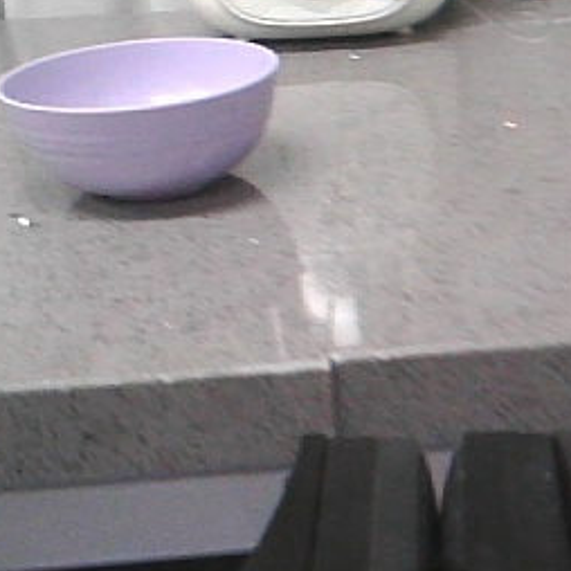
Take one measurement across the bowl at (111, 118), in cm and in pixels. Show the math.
Physical size ≈ 11.5 cm
Edge pixels: (10, 118), (266, 118)
Size in pixels = 266 - 10 = 256 px
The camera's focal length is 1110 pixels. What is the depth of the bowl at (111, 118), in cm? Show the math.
Depth = focal length · physical size / size in pixels = 1110 · 11.5 / 256 = 49.9 cm
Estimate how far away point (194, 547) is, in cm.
43.5
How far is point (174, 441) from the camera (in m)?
0.400
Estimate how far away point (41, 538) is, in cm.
42.8
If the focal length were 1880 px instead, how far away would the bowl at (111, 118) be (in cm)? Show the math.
Depth = focal length · physical size / size in pixels = 1880 · 11.5 / 256 = 84.5 cm
